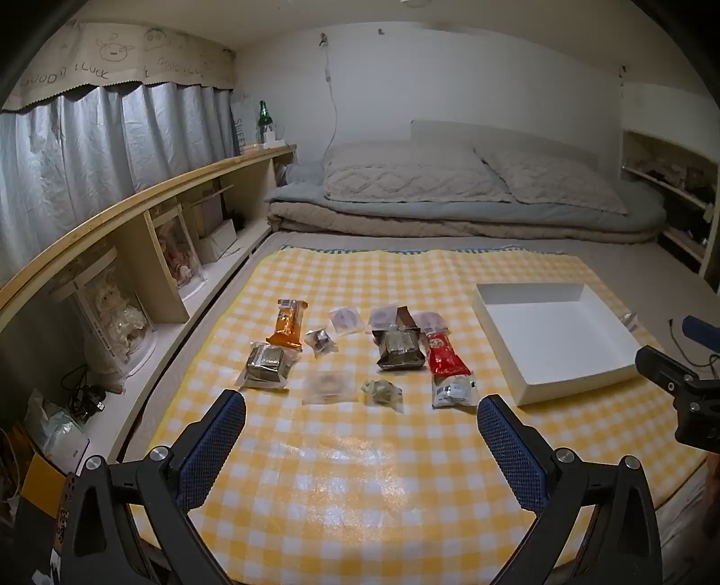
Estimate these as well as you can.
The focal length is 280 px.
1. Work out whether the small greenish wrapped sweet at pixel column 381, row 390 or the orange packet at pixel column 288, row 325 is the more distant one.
The orange packet
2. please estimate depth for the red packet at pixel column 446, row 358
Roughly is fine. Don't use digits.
Thirty-seven centimetres
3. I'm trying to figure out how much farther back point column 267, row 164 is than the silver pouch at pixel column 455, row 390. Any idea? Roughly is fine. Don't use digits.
Sixty-one centimetres
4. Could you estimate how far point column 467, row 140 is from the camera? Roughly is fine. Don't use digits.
One hundred twelve centimetres
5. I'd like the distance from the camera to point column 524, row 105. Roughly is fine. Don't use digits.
Ninety-six centimetres
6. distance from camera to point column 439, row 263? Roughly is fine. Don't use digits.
Sixty-four centimetres
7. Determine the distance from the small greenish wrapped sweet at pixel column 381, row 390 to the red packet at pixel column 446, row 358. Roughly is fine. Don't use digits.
Ten centimetres
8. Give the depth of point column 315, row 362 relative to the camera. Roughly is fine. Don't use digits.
Thirty-nine centimetres
